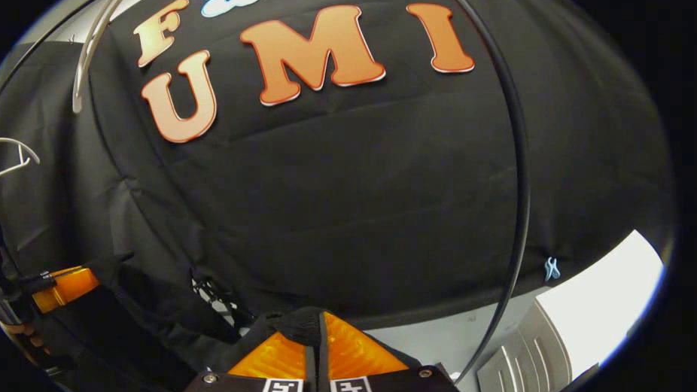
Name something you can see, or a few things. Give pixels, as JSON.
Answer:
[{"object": "white ribbed hamper", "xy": [538, 361]}, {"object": "black garment", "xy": [297, 320]}]

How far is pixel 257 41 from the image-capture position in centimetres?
52.9

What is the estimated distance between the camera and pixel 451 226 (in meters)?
0.793

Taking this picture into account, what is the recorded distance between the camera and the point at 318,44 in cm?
54.9

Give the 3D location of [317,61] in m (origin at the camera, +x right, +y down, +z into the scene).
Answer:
(-0.070, -0.424, 0.566)

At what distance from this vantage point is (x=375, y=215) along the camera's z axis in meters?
0.762

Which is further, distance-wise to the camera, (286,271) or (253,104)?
(286,271)

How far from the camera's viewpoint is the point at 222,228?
0.775 meters

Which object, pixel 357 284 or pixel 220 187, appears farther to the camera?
pixel 357 284

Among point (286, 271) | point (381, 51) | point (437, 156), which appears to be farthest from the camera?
point (286, 271)

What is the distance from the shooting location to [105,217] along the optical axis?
21.62 inches

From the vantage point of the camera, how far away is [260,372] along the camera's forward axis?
0.219 feet

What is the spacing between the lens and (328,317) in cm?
12.5

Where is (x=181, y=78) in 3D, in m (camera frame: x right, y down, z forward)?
(-0.521, -0.447, 0.551)

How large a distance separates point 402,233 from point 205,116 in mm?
766

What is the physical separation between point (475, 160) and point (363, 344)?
75.6 cm

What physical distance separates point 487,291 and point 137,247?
62.16 inches

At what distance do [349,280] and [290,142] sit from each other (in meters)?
0.606
